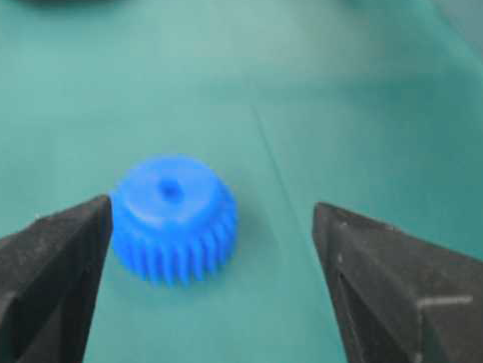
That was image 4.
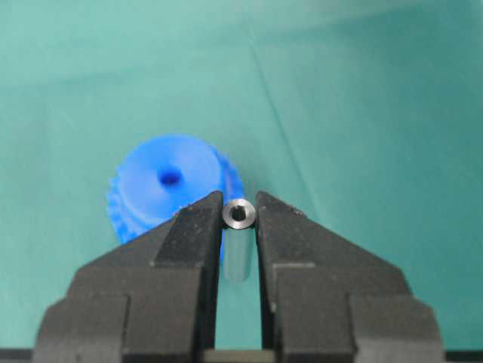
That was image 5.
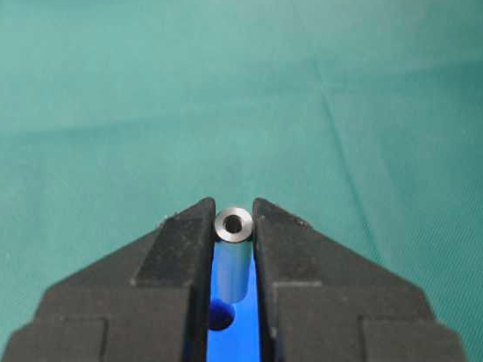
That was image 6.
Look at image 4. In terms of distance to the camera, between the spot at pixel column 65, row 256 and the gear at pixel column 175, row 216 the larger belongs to the gear at pixel column 175, row 216.
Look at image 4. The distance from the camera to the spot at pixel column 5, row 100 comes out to 0.533 metres.
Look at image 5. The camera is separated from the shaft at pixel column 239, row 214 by 0.145 metres.
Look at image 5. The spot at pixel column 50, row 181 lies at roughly 0.331 metres from the camera.
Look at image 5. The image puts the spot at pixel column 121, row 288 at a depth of 0.086 metres.
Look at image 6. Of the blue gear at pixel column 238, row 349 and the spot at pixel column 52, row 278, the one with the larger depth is the spot at pixel column 52, row 278.
